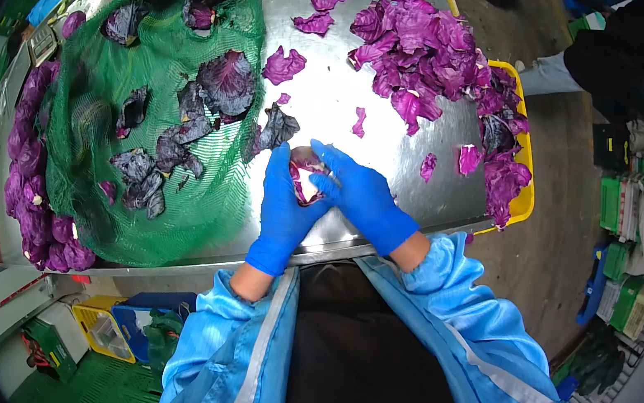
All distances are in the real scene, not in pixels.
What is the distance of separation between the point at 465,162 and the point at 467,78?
0.18 meters

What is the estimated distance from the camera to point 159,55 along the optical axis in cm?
42.2

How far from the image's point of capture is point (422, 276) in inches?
11.34

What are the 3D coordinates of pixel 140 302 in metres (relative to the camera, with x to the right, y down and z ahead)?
(-1.198, 0.657, 1.248)

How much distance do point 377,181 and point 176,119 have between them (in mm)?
421

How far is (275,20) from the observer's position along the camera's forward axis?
16.92 inches

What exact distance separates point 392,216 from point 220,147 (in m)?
0.34

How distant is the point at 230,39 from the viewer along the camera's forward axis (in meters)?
0.42

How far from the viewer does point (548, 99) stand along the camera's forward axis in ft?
4.02

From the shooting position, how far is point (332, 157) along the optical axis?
0.35 m

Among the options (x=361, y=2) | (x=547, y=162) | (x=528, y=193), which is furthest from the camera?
(x=547, y=162)

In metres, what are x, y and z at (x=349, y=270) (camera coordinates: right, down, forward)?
(0.043, 0.109, 0.389)

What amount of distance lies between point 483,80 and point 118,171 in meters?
0.87

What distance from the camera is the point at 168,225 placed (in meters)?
0.46

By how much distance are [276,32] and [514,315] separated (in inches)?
25.26

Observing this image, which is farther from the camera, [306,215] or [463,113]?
[463,113]

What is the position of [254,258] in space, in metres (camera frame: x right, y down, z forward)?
(-0.095, 0.080, 0.339)

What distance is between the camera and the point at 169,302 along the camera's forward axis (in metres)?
1.38

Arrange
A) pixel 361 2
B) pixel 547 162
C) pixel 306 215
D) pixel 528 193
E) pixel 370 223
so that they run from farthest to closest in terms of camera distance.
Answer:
1. pixel 547 162
2. pixel 528 193
3. pixel 361 2
4. pixel 306 215
5. pixel 370 223

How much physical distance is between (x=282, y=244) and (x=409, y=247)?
6.61 inches

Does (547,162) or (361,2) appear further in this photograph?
(547,162)

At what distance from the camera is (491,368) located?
161 mm

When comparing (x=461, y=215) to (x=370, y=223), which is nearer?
(x=370, y=223)
